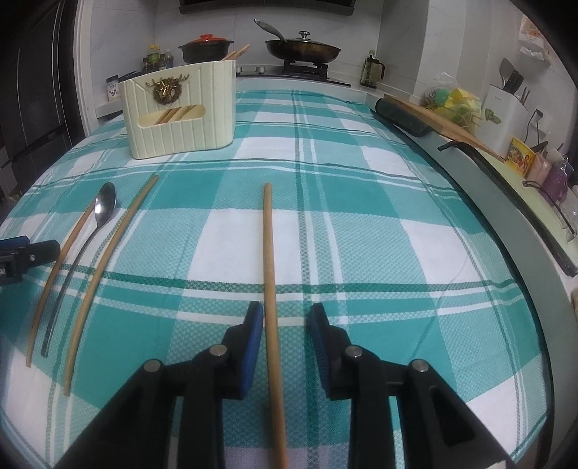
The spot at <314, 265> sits 6.0 inches from the camera.
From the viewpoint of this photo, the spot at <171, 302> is 4.8 inches away.
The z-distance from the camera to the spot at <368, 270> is 6.0 inches.
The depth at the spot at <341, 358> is 2.9 inches.
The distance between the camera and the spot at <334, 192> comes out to 8.4 inches.
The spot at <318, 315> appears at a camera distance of 4.2 inches.
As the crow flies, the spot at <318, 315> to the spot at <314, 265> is 2.0 inches.
